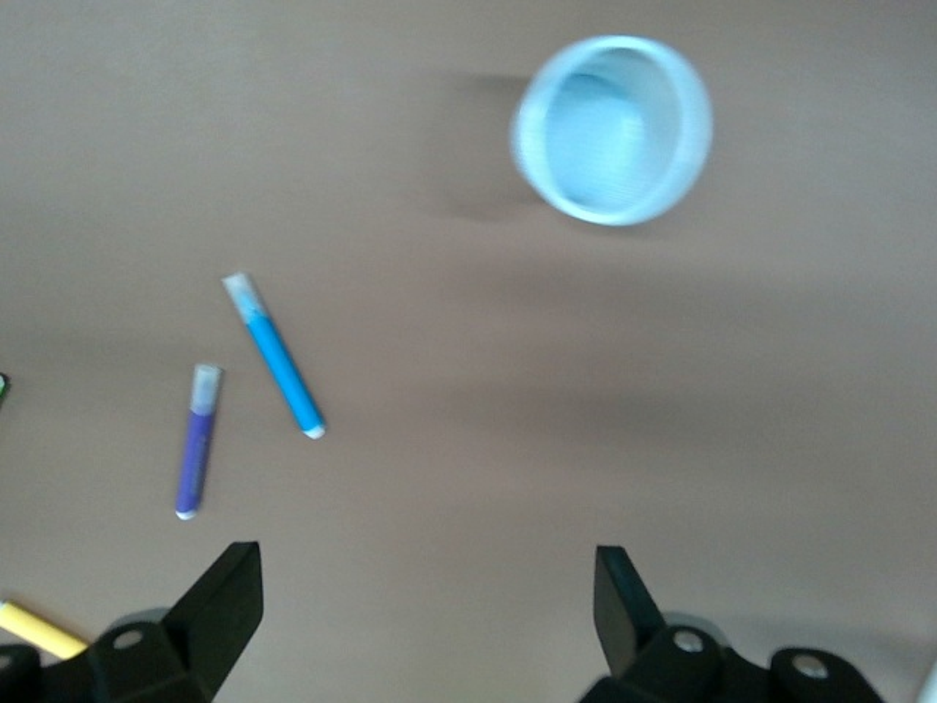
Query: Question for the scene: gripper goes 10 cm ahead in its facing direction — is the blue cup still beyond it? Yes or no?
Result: Yes
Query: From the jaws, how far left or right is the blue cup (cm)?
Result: right: 10.2
